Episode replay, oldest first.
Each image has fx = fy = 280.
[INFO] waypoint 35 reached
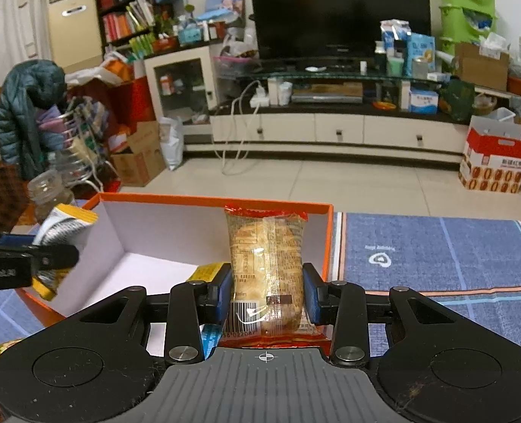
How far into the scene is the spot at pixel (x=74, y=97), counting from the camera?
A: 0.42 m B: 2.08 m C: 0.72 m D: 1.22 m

D

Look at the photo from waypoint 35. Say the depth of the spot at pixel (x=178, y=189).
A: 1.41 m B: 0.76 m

A

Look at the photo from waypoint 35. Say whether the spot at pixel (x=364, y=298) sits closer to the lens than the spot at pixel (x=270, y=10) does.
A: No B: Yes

B

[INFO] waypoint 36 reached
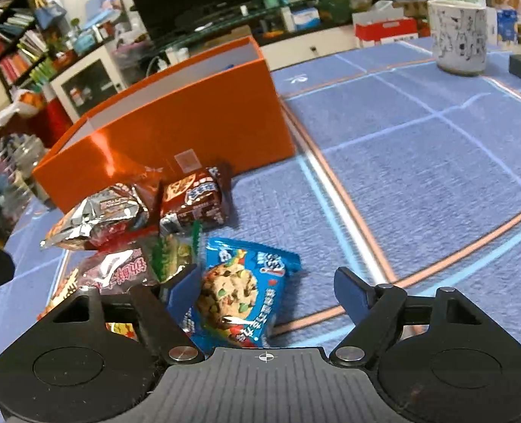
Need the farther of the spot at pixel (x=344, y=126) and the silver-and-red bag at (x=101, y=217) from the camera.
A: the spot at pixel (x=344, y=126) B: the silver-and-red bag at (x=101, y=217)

A

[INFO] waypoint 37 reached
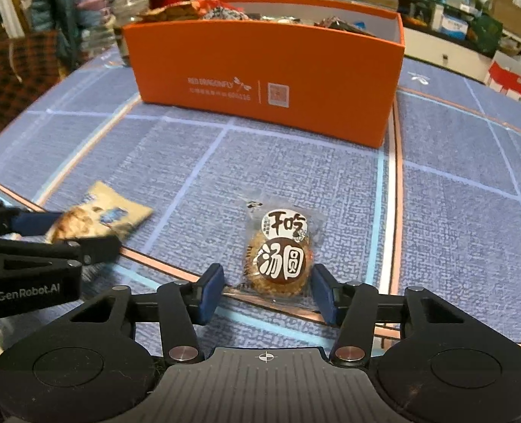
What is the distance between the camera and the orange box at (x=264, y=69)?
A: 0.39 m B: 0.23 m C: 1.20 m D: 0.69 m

B

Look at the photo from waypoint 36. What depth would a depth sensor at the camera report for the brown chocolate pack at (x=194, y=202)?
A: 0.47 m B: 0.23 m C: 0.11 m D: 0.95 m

B

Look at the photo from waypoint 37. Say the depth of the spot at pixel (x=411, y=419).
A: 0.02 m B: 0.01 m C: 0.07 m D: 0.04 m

D

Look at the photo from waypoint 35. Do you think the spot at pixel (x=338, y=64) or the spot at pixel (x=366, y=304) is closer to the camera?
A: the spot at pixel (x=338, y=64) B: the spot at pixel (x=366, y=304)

B

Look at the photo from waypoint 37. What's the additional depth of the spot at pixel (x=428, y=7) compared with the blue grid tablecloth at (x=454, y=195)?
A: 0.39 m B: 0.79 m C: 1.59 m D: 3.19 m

B

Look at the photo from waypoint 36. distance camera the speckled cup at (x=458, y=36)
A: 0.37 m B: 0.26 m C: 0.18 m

B

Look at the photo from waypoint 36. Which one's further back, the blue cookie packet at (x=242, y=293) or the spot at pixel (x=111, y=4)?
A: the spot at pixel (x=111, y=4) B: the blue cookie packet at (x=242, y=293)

A

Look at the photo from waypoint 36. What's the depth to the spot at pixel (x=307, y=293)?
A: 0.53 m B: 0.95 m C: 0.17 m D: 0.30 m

C

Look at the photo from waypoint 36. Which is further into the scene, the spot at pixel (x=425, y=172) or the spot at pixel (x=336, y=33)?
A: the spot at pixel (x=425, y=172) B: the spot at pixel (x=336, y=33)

B

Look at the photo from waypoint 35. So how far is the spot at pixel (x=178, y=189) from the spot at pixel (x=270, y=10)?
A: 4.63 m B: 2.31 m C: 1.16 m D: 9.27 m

C

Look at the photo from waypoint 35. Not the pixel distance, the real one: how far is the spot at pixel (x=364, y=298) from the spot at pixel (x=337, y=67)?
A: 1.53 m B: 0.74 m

A

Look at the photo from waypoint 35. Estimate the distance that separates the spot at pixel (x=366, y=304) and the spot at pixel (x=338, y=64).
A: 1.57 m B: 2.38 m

A

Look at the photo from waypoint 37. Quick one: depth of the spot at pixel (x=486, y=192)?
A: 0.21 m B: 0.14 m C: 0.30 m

A

